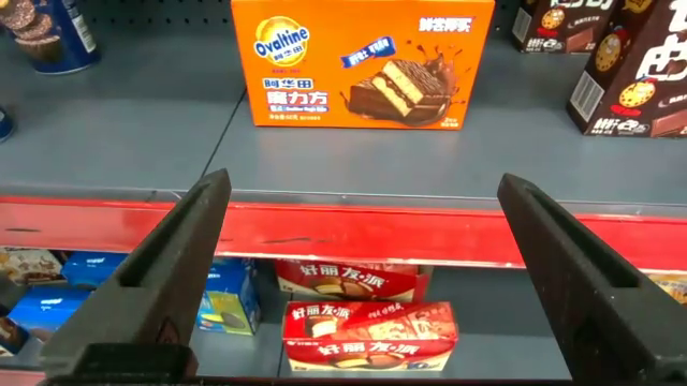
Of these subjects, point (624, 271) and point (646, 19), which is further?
point (646, 19)

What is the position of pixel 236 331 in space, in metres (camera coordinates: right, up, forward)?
(-0.168, -0.223, 0.557)

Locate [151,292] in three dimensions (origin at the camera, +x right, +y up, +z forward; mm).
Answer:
(-39, -20, 71)

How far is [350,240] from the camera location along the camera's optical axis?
24.9cm

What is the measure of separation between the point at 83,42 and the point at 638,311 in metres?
0.492

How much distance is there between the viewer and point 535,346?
552 millimetres

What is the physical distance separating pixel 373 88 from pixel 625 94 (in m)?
0.197

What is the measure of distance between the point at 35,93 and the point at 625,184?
53.6 cm

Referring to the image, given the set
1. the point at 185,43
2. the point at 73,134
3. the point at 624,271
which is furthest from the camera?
the point at 185,43

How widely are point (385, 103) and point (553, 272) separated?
221 millimetres

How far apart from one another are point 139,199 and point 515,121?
0.311 meters

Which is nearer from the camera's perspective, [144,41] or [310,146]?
[310,146]

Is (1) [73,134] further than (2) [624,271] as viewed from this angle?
Yes

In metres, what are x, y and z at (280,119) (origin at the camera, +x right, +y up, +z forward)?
(-0.052, 0.062, 0.296)

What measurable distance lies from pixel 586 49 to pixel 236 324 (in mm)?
611

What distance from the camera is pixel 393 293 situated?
56.2 cm

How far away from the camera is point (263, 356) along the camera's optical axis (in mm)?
538

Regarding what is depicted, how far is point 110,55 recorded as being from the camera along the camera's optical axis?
40.8cm

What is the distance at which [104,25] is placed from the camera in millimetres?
452

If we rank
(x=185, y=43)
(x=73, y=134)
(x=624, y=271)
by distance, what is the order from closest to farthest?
(x=624, y=271), (x=73, y=134), (x=185, y=43)

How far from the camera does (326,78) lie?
0.917 feet

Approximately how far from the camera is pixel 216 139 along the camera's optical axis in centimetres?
28.7

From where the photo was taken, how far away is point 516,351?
54.8 cm
